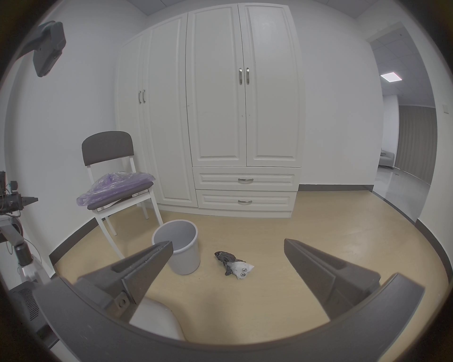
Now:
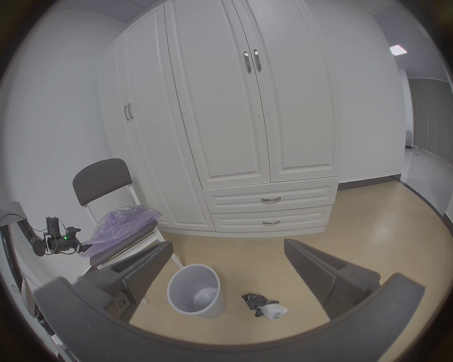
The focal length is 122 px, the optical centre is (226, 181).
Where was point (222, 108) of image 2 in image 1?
[217, 106]
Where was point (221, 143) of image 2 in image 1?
[213, 131]
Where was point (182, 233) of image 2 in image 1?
[167, 209]
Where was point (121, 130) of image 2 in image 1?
[131, 110]
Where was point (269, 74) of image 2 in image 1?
[254, 87]
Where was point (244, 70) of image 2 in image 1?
[237, 82]
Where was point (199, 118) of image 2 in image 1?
[199, 111]
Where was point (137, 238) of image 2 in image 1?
[136, 191]
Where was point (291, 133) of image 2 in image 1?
[264, 130]
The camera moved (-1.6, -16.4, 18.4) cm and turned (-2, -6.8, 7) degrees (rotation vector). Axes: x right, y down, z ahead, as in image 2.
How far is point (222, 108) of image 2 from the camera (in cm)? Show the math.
In image 1: (217, 106)
Lens distortion: too large to triangulate
Estimated depth ≈ 52.5 cm
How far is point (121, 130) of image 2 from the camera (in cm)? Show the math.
In image 1: (131, 110)
Lens distortion: too large to triangulate
Estimated depth ≈ 68.0 cm
